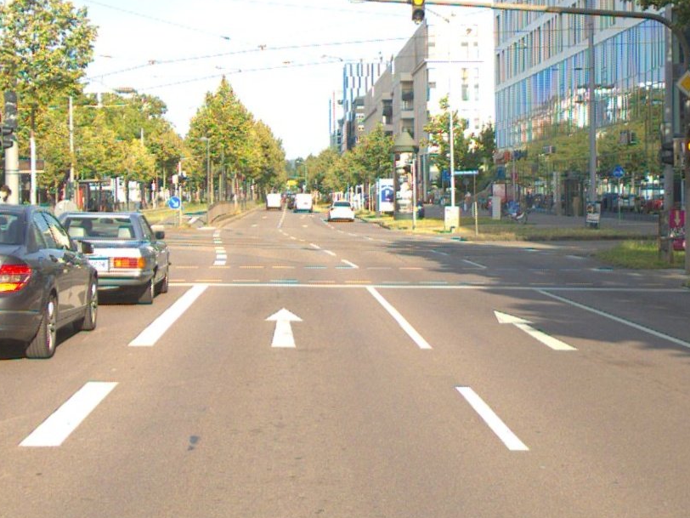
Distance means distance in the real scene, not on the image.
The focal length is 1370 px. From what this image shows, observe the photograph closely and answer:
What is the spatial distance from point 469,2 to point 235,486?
2183cm

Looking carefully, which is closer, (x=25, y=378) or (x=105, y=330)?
(x=25, y=378)

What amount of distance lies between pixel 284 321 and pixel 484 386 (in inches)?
236

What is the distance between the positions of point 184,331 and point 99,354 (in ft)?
7.90

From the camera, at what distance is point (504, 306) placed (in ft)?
65.8

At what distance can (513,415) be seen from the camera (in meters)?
10.0

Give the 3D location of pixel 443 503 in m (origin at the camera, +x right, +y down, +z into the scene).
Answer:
(0.50, 1.20, 7.11)

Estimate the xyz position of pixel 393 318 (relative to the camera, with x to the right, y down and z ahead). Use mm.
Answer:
(650, 750, 18160)

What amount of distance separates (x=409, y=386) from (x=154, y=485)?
4409mm

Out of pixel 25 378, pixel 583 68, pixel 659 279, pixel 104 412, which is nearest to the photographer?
pixel 104 412

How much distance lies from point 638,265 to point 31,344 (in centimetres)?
2034

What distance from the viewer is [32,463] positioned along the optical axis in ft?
26.7

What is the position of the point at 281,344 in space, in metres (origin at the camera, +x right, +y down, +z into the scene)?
(-0.68, 0.87, 14.79)

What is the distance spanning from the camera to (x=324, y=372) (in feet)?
40.6

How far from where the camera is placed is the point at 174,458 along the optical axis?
27.1ft

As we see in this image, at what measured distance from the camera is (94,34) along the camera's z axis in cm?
3151

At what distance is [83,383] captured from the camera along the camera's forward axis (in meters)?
11.5

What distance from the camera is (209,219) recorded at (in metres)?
74.6

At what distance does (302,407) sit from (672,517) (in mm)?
4060

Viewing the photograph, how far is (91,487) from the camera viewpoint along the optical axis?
24.5 feet

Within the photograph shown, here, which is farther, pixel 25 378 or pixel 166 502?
pixel 25 378

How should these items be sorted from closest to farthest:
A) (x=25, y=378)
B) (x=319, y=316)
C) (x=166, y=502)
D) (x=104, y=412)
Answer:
1. (x=166, y=502)
2. (x=104, y=412)
3. (x=25, y=378)
4. (x=319, y=316)

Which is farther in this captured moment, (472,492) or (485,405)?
(485,405)
